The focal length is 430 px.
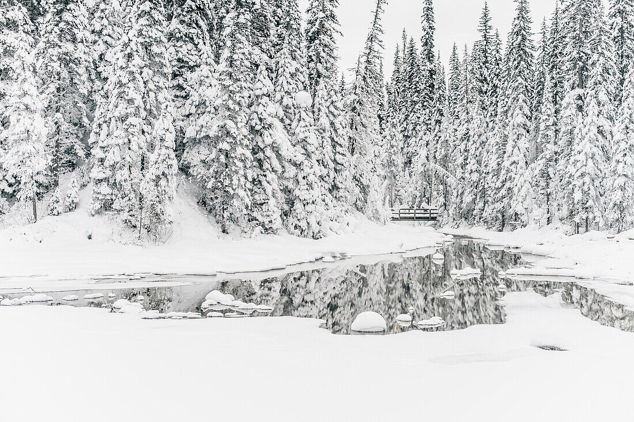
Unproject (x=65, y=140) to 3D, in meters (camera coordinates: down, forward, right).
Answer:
(-4.23, 26.02, -15.15)

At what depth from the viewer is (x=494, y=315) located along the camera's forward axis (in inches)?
500

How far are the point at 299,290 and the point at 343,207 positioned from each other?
17.2 m

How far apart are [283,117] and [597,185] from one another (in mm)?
21881

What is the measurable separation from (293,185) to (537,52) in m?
29.3

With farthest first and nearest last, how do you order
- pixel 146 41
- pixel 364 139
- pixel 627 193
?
1. pixel 364 139
2. pixel 627 193
3. pixel 146 41

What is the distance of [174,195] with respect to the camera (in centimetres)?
2295

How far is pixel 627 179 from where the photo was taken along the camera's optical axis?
1113 inches

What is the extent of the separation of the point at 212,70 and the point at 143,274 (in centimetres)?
1272

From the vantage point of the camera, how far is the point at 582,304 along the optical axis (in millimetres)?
14250

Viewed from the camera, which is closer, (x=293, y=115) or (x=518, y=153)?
(x=293, y=115)

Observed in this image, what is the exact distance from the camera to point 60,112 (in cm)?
2478

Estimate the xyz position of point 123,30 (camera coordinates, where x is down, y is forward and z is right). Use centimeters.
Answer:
(-947, 2267, -1020)

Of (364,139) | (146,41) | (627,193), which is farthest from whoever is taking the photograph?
(364,139)

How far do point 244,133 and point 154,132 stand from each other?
16.2 feet

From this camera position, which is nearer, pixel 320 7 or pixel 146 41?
pixel 146 41

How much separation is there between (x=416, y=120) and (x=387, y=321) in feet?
144

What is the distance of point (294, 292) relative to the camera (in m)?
16.3

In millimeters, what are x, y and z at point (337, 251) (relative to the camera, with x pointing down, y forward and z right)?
(2594, 27516, 1306)

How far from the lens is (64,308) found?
38.9 ft

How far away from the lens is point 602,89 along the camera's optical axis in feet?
96.6

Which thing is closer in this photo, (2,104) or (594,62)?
(2,104)

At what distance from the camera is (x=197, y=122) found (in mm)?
24656
